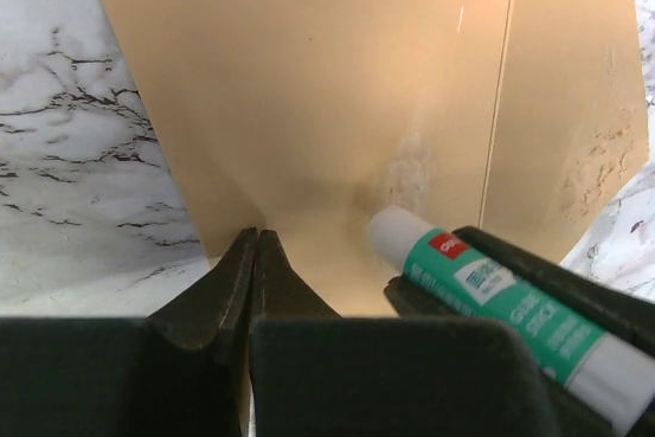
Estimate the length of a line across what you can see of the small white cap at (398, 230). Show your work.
Physical size ≈ 1.6 cm
Endpoints: (380, 254), (412, 212)
Apparent size = √((412 − 380)² + (254 − 212)²) = 53 px
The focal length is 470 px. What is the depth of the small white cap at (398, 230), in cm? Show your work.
Distance from the camera = focal length × physical size ÷ apparent size = 470 × 1.6 ÷ 53 = 14.2 cm
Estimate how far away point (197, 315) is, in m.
0.080
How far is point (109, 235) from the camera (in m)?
0.132
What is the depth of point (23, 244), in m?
0.122
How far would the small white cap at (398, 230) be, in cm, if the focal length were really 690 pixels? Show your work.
Distance from the camera = focal length × physical size ÷ apparent size = 690 × 1.6 ÷ 53 = 20.8 cm
